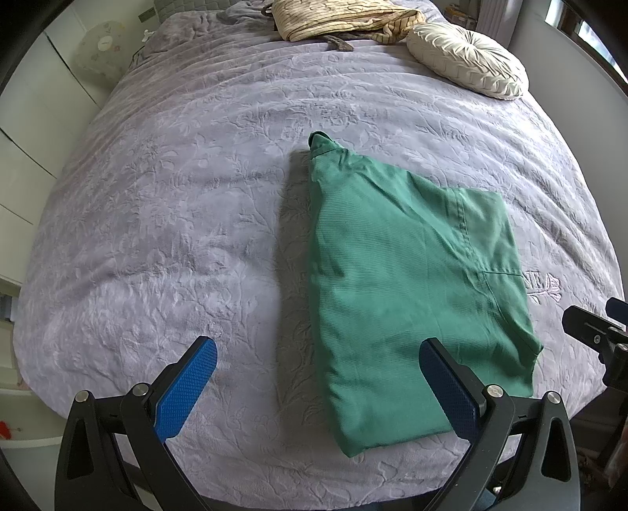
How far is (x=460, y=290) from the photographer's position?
0.224 m

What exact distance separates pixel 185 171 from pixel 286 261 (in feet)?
0.847

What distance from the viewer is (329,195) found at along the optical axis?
27.0cm

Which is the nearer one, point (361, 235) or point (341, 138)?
point (361, 235)

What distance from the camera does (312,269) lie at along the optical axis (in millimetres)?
260

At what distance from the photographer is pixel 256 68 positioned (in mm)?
458

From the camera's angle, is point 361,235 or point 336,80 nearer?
point 361,235

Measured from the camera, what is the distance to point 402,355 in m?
0.204

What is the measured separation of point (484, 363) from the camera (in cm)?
19.4

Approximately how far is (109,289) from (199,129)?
352mm

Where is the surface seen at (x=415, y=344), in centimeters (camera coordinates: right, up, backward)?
(9.8, -7.4, -20.6)

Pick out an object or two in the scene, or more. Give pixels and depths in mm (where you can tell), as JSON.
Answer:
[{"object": "green garment", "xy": [404, 283], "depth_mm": 233}, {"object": "striped beige cloth", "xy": [341, 17]}, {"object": "lilac bedspread", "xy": [176, 196], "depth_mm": 348}, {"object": "round cream cushion", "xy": [466, 59]}]

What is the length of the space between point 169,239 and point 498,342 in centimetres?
45.9

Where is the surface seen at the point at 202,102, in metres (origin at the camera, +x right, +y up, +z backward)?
(-0.259, 0.385, -0.426)

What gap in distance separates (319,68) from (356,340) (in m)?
0.594

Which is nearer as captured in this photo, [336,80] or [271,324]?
[271,324]

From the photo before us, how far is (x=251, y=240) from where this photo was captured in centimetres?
32.1

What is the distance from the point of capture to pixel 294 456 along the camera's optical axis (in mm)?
224
